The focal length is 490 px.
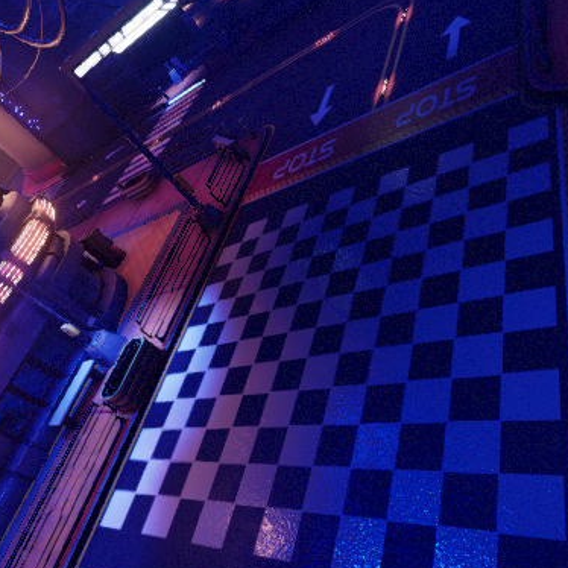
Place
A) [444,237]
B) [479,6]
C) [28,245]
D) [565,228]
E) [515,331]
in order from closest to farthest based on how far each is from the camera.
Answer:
[515,331] → [565,228] → [444,237] → [28,245] → [479,6]

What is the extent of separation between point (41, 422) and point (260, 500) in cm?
1001

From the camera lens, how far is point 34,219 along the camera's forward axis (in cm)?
1726

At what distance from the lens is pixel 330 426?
396 inches

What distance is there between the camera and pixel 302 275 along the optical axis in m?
14.2

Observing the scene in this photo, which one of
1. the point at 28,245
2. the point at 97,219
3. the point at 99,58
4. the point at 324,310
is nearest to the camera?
the point at 324,310

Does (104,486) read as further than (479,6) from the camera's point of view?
No

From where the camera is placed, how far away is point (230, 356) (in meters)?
13.8

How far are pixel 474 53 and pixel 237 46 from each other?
23449 mm

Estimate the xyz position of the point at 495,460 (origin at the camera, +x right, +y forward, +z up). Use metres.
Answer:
(3.43, 7.65, -2.89)

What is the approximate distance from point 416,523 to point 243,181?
15.8m

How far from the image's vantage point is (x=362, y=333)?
11273mm

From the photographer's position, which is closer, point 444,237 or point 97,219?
point 444,237

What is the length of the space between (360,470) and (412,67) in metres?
15.2

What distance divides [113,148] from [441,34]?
32.2 metres

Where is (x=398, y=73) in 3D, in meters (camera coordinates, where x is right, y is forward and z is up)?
(4.28, 18.83, 7.77)

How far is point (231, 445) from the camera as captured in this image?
37.5 ft

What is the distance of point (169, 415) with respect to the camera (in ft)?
45.0

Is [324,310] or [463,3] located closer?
[324,310]

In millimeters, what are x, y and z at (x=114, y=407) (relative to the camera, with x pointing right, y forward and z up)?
(-5448, 15381, -4025)

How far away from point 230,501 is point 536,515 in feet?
20.3

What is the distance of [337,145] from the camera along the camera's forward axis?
1811 centimetres

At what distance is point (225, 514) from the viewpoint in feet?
33.4
